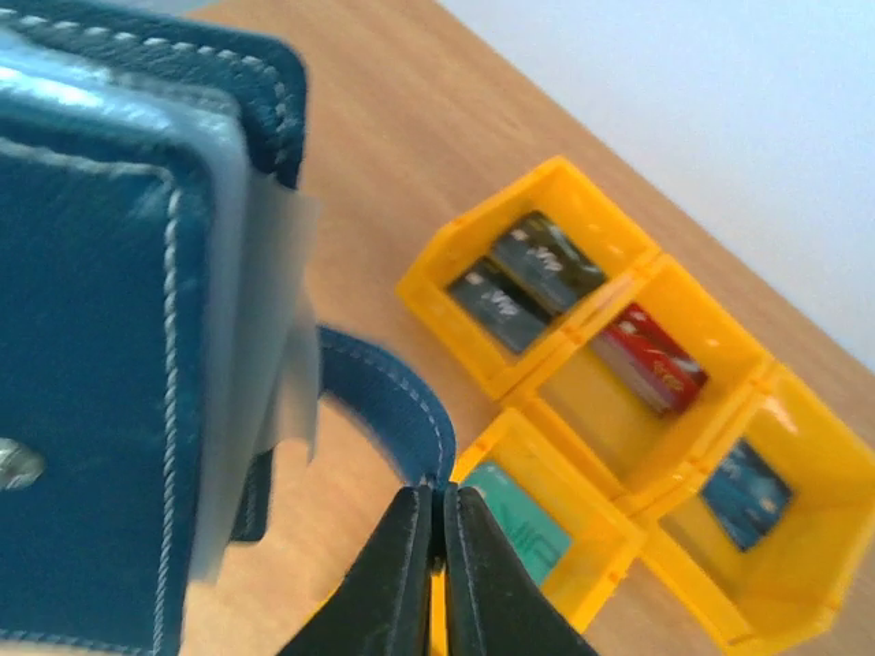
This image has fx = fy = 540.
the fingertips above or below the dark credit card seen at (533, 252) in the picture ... below
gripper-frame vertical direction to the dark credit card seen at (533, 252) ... down
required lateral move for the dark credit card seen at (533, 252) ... right
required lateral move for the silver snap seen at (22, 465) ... left
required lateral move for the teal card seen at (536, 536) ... right
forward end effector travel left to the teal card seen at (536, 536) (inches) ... 8.5
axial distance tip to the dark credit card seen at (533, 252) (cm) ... 38.4
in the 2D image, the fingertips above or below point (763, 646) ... above
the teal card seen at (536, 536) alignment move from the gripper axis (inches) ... 2.9 to the right, 9.4 down
